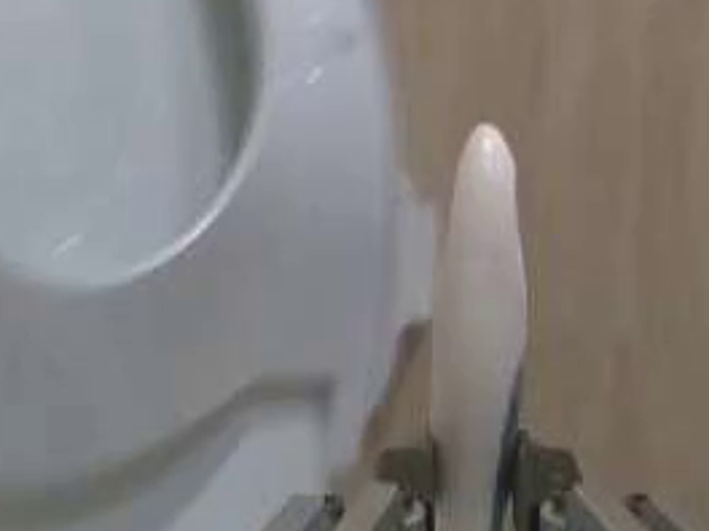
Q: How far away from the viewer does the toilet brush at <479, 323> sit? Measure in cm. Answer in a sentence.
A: From where the picture was taken, the toilet brush at <479, 323> is about 18.5 cm away.
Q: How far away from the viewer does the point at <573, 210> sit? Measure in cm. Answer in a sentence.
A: From where the picture was taken, the point at <573, 210> is about 77.2 cm away.
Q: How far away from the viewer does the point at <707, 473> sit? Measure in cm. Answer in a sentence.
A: From where the picture was taken, the point at <707, 473> is about 67.5 cm away.
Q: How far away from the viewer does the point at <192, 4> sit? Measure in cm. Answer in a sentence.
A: From where the picture was taken, the point at <192, 4> is about 49.1 cm away.
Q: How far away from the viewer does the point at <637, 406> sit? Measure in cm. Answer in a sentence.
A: From where the picture was taken, the point at <637, 406> is about 72.0 cm away.
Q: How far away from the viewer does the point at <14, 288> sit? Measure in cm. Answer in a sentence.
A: From where the picture was taken, the point at <14, 288> is about 36.0 cm away.
